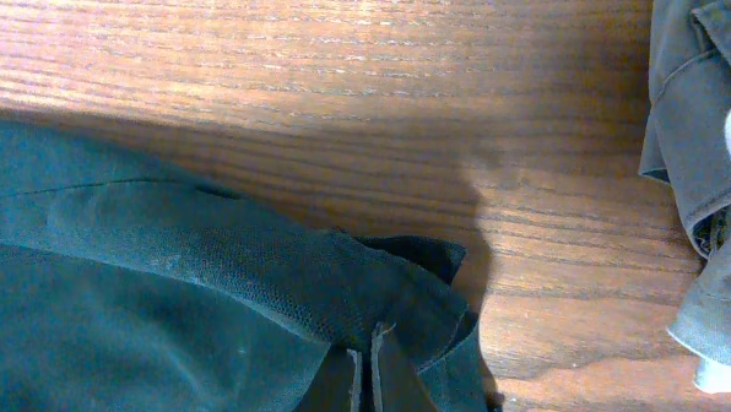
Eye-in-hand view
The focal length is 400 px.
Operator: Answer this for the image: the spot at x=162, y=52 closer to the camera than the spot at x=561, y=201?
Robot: no
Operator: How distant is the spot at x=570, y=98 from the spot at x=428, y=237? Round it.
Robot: 8 centimeters
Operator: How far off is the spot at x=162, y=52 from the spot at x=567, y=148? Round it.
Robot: 20 centimeters
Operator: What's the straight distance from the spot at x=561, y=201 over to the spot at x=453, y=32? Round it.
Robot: 9 centimeters
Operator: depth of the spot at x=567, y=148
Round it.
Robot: 17 centimeters
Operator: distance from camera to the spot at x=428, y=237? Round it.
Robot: 18 centimeters
